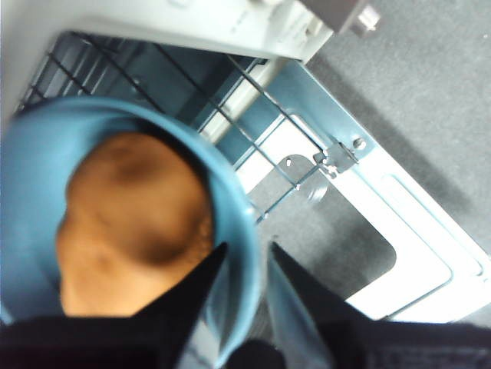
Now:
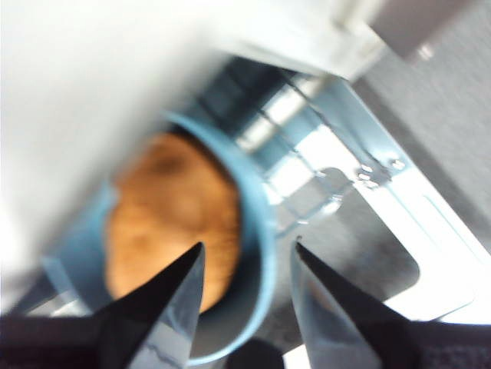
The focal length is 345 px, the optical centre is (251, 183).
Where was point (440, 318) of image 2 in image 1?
[420, 301]
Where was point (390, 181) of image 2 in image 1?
[356, 163]
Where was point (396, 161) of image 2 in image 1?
[361, 142]
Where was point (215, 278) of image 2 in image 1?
hidden
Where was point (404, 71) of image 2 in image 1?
[364, 45]
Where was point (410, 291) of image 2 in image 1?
[388, 275]
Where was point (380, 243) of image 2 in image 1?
[355, 228]
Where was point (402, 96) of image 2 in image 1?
[364, 72]
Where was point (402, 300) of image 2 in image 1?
[380, 286]
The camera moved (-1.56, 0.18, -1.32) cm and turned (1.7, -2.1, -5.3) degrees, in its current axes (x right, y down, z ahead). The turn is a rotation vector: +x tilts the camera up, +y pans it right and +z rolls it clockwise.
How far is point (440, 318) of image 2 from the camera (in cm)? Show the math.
In image 1: (420, 301)
Lens distortion: small
With the camera's turn undone = (420, 301) rotated by (-1.7, 2.1, 5.3) degrees = (425, 331)
Disparity in x = 425 - 440 = -15 px
Pixels from centre = 425 - 251 = 174 px
Depth = (focal length · move right - pixels from centre · move ahead) / disparity = (345 · (-1.56) - 174 · (-1.32)) / (-15) = (-538.2 - (-229.68)) / (-15) = -308.52 / (-15) = 20.6 cm
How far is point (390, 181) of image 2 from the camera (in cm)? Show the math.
In image 1: (356, 163)
Lens distortion: small
With the camera's turn undone = (356, 163) rotated by (-1.7, 2.1, 5.3) degrees = (371, 184)
Disparity in x = 371 - 390 = -19 px
Pixels from centre = 371 - 251 = 120 px
Depth = (focal length · move right - pixels from centre · move ahead) / disparity = (345 · (-1.56) - 120 · (-1.32)) / (-19) = (-538.2 - (-158.4)) / (-19) = -379.8 / (-19) = 20.0 cm
